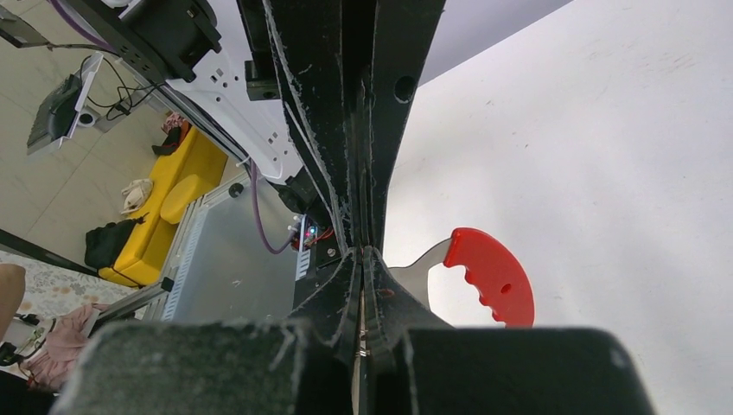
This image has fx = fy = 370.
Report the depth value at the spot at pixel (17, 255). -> 2039 mm.
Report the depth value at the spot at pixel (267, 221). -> 781 mm.
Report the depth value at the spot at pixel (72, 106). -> 679 mm.
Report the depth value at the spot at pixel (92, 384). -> 30 mm.
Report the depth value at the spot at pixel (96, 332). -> 887 mm.
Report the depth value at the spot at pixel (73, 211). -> 2382 mm.
